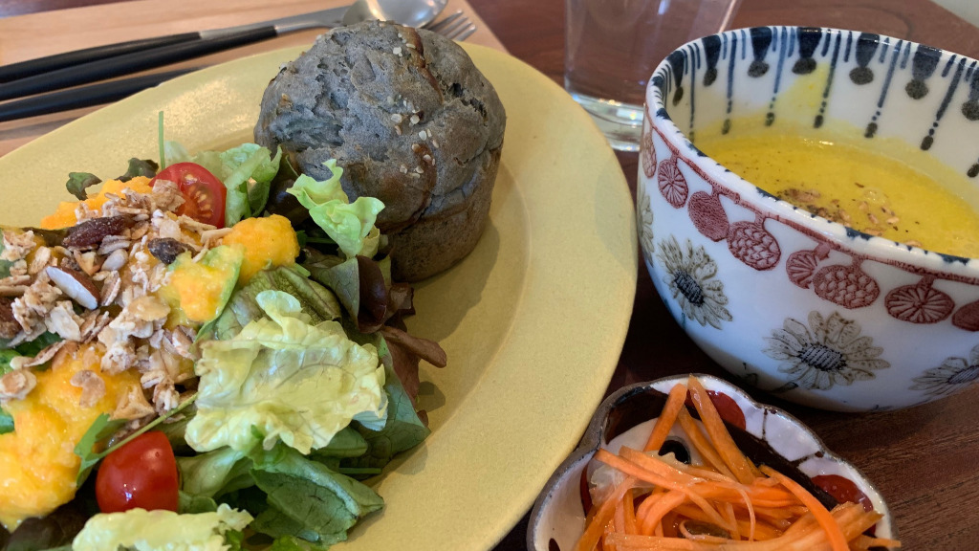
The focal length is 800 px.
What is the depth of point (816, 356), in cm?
20.0
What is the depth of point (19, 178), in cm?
27.2
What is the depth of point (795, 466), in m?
0.195
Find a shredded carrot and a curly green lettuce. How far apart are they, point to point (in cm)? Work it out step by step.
Shredded carrot: at (720, 433), depth ≈ 20.2 cm
Curly green lettuce: at (285, 383), depth ≈ 20.8 cm
Offset across the image ≈ 11.2 cm
Depth offset = 20.8 − 20.2 = 0.6 cm
Straight-line distance = √(offset across the image² + depth offset²) = √(11.2² + 0.6²) = 11.2 cm
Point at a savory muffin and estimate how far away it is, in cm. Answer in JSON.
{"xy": [394, 133], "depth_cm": 24.0}
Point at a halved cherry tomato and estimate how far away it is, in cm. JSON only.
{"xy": [139, 475], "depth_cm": 18.9}
